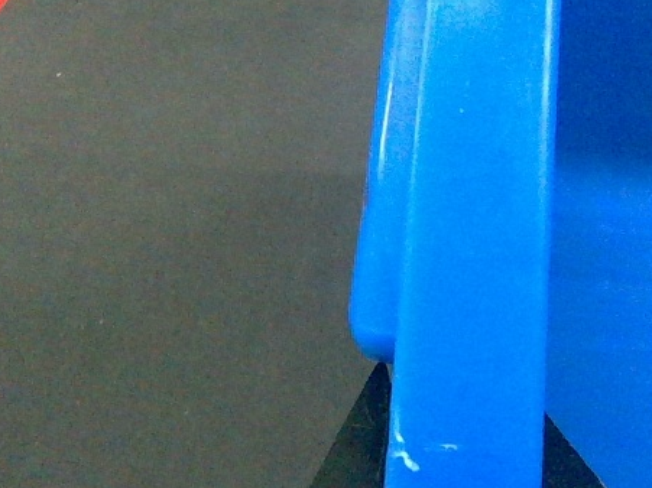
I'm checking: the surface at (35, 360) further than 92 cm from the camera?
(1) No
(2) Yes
1
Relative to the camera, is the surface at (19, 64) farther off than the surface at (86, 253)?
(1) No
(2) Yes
2
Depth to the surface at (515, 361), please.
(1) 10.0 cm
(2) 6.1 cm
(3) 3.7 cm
2
